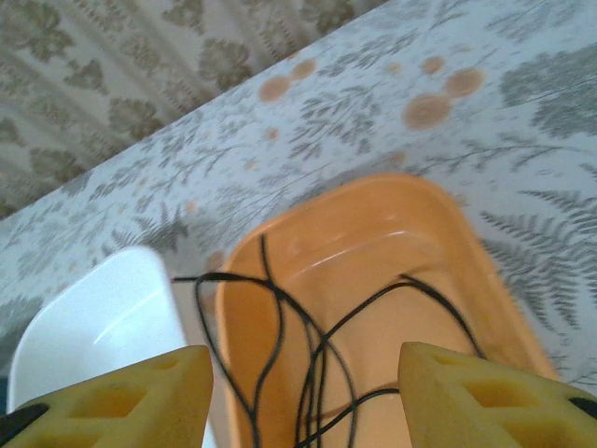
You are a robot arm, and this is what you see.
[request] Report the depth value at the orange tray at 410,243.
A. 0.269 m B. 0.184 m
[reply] A.
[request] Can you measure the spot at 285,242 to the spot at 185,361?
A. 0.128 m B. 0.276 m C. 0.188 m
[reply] C.
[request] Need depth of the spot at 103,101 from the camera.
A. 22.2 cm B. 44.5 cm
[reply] B.
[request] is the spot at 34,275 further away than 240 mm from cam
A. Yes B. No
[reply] A.
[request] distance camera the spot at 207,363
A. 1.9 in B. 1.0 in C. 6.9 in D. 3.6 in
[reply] D.
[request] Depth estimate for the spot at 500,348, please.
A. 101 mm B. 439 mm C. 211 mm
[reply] C.
